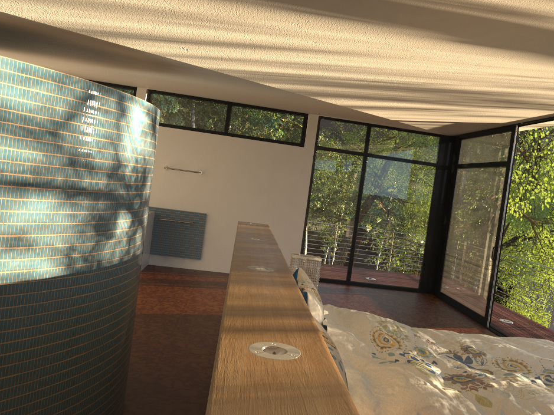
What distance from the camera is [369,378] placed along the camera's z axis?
2.30 metres

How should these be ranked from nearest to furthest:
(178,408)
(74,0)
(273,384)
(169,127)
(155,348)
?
(273,384)
(74,0)
(178,408)
(155,348)
(169,127)

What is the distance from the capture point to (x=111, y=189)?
7.98 ft

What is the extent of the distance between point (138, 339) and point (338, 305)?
284 cm

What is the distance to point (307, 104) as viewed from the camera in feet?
15.8

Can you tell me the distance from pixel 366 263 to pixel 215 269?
89.6 inches

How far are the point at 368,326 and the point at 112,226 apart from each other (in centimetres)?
145

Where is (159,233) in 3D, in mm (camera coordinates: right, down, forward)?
(-1673, 374, 7598)

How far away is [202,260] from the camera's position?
768cm

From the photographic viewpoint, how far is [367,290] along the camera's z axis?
7.68 meters

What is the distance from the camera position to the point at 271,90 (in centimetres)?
367

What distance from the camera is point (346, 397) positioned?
1.14 meters

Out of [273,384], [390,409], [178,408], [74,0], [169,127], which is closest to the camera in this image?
[273,384]

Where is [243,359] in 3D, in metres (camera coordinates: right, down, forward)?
(-0.08, 0.38, 1.31)

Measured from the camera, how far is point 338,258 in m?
7.91

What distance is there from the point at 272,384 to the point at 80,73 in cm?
556

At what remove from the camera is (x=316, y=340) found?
1535mm

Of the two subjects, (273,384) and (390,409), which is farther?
(390,409)

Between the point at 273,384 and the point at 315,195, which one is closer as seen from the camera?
the point at 273,384

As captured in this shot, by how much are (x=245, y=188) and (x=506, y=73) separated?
510 cm

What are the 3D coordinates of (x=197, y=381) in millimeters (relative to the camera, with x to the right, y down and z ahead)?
(-537, 1185, 3623)

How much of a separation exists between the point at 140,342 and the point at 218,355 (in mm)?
3196

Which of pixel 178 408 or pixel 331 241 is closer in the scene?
pixel 178 408
